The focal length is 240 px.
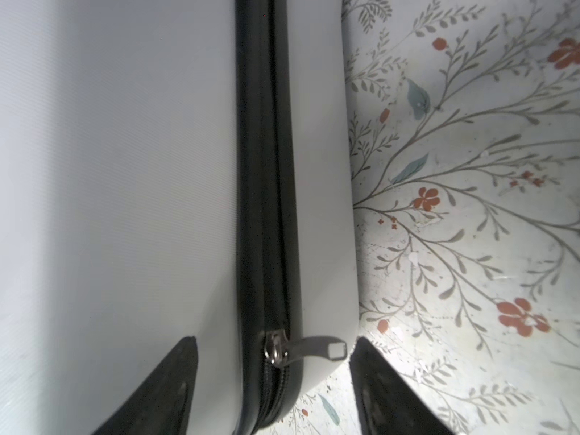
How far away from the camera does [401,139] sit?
18.4cm

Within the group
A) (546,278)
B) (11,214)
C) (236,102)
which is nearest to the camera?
(11,214)

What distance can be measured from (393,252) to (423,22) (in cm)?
15.3

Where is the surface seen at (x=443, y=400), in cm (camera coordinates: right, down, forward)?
(9.7, 10.9, 16.4)

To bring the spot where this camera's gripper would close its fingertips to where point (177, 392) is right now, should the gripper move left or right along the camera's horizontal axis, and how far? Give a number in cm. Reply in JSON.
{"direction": "left", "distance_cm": 2.8}

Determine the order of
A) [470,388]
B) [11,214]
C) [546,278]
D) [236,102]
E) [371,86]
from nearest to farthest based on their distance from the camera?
1. [11,214]
2. [236,102]
3. [546,278]
4. [470,388]
5. [371,86]

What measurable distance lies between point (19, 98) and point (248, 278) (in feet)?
0.30

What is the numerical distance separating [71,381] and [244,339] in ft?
0.20

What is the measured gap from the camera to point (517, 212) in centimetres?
14.0

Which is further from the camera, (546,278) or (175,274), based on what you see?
(546,278)

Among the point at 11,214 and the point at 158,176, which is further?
the point at 158,176

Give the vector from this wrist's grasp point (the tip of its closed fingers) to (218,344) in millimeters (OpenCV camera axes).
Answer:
(-23, 2, 7)

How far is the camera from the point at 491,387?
0.485 ft

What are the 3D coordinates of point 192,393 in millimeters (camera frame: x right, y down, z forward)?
(-36, 61, 89)

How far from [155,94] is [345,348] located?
0.13 m

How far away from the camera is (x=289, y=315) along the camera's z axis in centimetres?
12.2

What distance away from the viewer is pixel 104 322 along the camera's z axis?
0.07 meters

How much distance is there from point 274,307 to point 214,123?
0.08 metres

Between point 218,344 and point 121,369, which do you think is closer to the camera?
point 121,369

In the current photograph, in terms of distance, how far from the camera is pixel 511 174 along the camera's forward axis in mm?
142

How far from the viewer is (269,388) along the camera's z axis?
0.11 m

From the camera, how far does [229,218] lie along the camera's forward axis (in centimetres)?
10.8

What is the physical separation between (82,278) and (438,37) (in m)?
0.23

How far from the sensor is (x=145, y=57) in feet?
0.27

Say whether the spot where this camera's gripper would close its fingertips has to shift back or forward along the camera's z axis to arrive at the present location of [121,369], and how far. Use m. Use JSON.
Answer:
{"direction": "back", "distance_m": 0.017}

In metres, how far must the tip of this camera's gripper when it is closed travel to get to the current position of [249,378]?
0.03

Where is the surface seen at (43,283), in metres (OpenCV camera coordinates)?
(-0.071, 0.018, 0.066)
